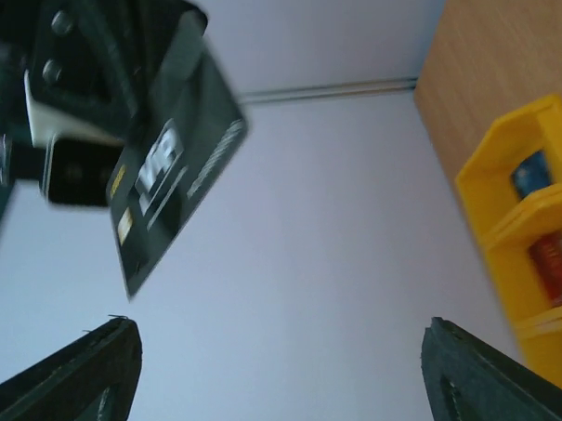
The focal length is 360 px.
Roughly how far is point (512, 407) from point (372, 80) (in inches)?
36.87

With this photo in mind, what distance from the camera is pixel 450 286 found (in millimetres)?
662

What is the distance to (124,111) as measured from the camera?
13.2cm

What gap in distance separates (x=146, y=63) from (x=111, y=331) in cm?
10.4

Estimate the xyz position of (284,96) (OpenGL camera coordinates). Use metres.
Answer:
(0.009, 0.285, -0.907)

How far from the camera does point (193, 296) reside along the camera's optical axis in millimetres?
673

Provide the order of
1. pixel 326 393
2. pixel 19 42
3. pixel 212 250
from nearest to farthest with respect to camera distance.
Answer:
pixel 19 42 < pixel 326 393 < pixel 212 250

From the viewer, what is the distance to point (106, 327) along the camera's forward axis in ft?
0.28

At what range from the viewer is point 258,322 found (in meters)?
0.64

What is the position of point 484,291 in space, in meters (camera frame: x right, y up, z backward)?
(0.368, -0.146, -0.654)

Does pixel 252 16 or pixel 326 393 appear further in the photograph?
pixel 252 16

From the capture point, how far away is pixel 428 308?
644 mm

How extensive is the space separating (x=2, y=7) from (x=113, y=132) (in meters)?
0.09

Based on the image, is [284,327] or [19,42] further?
[284,327]

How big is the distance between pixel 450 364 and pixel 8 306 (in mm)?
830

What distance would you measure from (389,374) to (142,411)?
1.329ft

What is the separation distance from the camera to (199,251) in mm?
720

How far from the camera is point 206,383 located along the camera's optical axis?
1.953ft

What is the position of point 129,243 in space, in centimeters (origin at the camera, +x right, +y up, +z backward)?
(-5.4, -1.2, -13.0)

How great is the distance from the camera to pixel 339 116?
889 millimetres

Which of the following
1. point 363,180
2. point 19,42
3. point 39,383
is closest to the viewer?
point 39,383

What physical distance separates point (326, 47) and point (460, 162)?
0.38m

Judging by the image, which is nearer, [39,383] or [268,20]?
[39,383]
